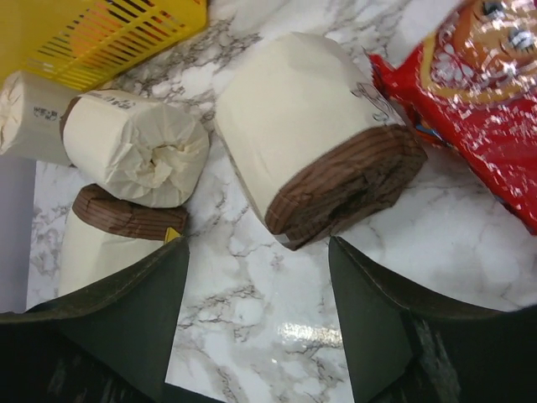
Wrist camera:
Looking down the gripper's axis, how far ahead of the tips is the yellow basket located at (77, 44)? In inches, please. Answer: 13.0 in
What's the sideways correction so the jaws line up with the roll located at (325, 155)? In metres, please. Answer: 0.036 m to the right
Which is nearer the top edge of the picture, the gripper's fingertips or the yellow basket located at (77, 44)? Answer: the yellow basket located at (77, 44)
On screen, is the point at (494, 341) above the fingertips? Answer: no
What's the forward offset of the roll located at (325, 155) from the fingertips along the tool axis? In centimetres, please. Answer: 5.2 cm
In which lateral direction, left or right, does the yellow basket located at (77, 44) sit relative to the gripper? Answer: left
